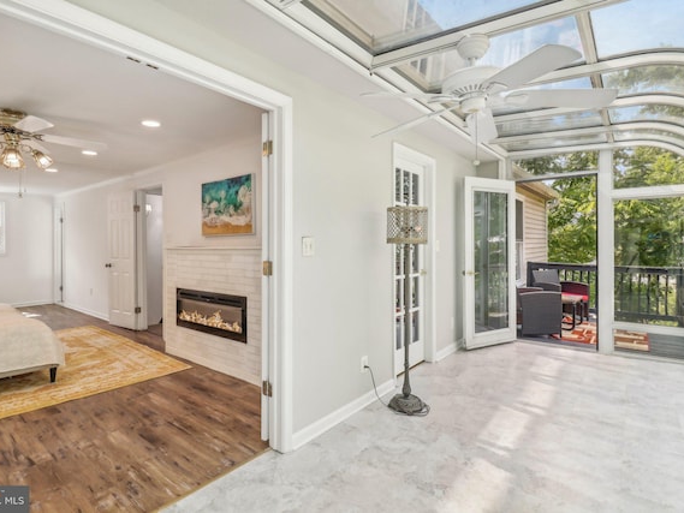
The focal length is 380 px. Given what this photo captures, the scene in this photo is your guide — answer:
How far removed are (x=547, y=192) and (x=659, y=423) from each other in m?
6.10

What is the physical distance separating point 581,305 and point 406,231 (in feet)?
16.8

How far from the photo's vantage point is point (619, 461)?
2313 mm

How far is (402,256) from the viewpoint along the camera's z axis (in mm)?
3774

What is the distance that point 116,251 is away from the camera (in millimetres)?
5939

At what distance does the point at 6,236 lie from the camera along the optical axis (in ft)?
24.7

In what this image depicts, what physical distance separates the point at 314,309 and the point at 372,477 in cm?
105

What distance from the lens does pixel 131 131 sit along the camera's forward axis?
3569 millimetres

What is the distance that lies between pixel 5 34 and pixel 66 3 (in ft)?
2.91

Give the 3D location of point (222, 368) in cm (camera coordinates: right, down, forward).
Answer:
(-124, 116, 393)

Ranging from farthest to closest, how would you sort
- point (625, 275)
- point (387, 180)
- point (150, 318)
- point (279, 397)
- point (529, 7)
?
1. point (150, 318)
2. point (625, 275)
3. point (387, 180)
4. point (279, 397)
5. point (529, 7)

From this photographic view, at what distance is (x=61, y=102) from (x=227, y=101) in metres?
1.29

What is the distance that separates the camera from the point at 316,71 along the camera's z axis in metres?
2.45

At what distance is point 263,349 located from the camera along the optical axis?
2.47 meters

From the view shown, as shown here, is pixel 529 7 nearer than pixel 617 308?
Yes

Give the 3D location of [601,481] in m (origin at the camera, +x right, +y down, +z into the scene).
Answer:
(1.41, 1.23, 2.13)

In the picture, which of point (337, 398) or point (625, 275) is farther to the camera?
point (625, 275)

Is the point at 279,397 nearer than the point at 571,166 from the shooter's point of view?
Yes

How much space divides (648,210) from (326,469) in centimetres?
449

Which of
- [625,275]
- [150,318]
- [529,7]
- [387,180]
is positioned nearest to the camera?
[529,7]

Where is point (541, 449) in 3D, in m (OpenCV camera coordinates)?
(1.25, 1.21, 2.44)

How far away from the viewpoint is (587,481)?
2.13 m

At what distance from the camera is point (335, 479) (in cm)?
210
